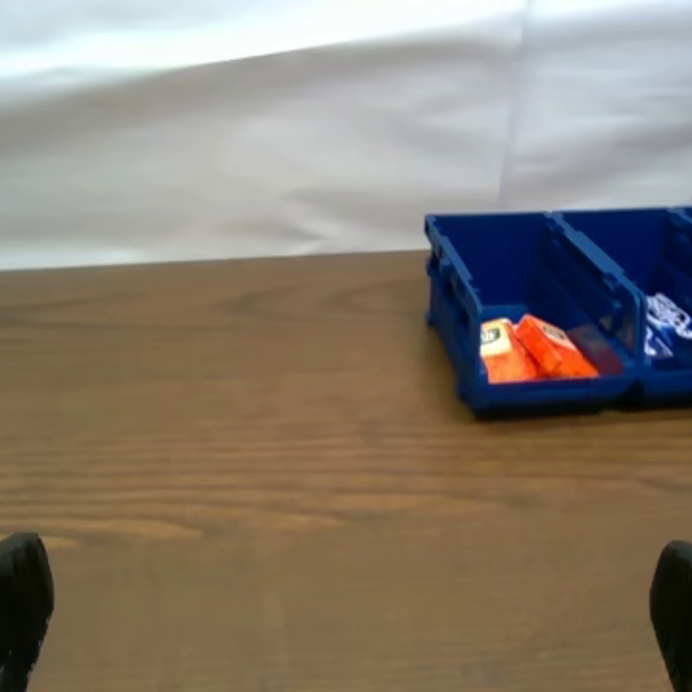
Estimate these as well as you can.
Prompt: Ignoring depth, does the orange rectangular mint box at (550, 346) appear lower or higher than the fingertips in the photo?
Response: The orange rectangular mint box at (550, 346) is higher in the photo.

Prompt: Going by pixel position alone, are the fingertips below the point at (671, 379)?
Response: Yes.

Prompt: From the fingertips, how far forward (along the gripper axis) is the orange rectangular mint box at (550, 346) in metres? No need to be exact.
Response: 0.29m in the pointing direction.

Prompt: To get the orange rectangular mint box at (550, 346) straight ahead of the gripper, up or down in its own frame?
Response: The gripper should go down.

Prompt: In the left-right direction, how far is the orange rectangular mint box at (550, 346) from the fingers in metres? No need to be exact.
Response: Estimate: 0.11m to the right.

